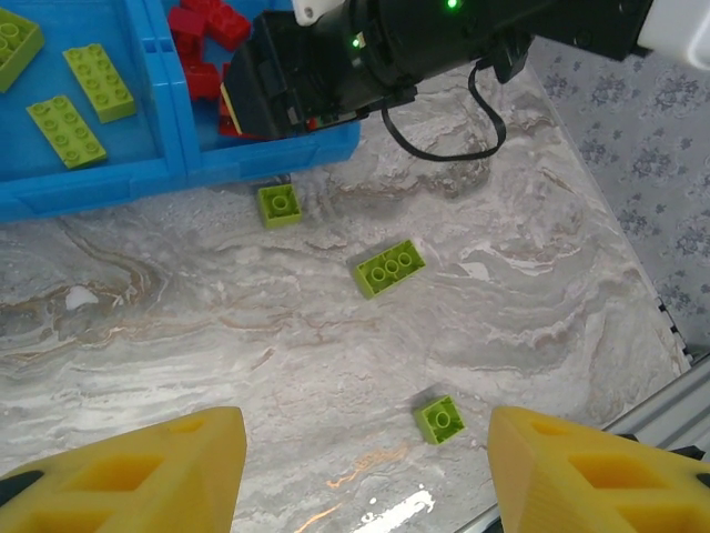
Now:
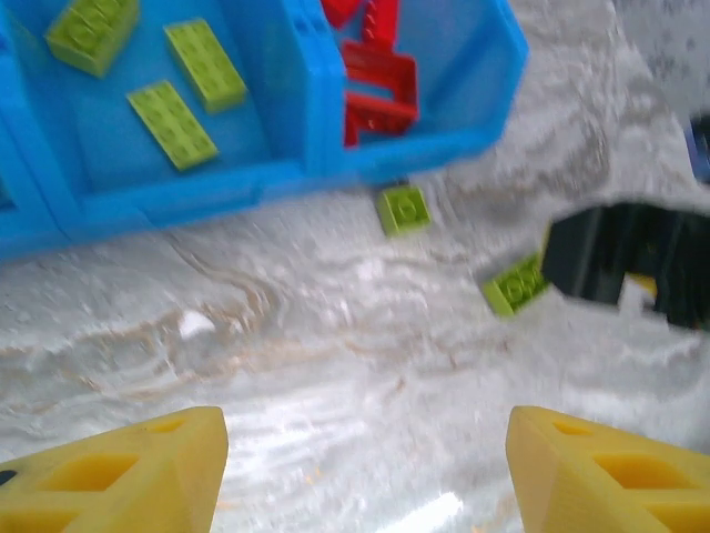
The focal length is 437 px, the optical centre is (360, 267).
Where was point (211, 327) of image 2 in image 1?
[95, 301]
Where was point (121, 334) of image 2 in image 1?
[12, 306]
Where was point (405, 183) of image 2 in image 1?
[287, 183]
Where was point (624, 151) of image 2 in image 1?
[505, 157]
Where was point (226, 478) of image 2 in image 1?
[98, 429]
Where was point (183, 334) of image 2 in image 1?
[69, 307]
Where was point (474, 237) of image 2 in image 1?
[350, 229]
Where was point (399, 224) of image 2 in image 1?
[271, 217]
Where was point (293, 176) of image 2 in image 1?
[162, 171]
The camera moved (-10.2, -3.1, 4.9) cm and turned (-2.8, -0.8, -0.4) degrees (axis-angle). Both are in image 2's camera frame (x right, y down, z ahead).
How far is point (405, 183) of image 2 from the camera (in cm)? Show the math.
Same point in image 1: (287, 183)
Lens distortion: small
Corrected for the turn = (287, 183) rotated by (2.8, 0.8, 0.4) degrees = (293, 160)
Parallax in x = 293 − 405 = -112 px
Pixels from centre = 293 − 360 = -67 px
Depth = (focal length × move right − pixels from centre × move ahead) / parallax = (437 × (-10.2) − (-67) × 4.9) / (-112) = (-4457.4 − (-328.3)) / (-112) = -4129.1 / (-112) = 36.9 cm
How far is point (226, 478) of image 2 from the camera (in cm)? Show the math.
Same point in image 1: (98, 429)
Lens distortion: small
Corrected for the turn = (98, 429) rotated by (2.8, 0.8, 0.4) degrees = (109, 402)
Parallax in x = 109 − 226 = -117 px
Pixels from centre = 109 − 360 = -251 px
Depth = (focal length × move right − pixels from centre × move ahead) / parallax = (437 × (-10.2) − (-251) × 4.9) / (-117) = (-4457.4 − (-1229.9)) / (-117) = -3227.5 / (-117) = 27.6 cm
